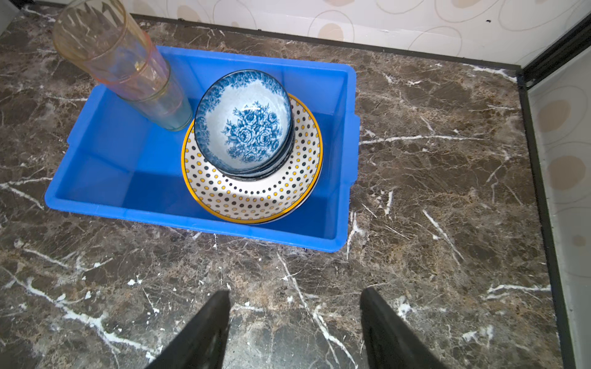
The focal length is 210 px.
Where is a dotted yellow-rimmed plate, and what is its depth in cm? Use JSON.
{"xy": [241, 201], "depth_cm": 30.3}
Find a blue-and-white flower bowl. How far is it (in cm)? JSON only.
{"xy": [243, 116], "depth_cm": 28.5}
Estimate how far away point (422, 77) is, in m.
0.408
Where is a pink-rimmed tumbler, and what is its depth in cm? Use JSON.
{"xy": [99, 37], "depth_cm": 22.5}
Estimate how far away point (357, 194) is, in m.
0.342
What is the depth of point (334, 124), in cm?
36.7
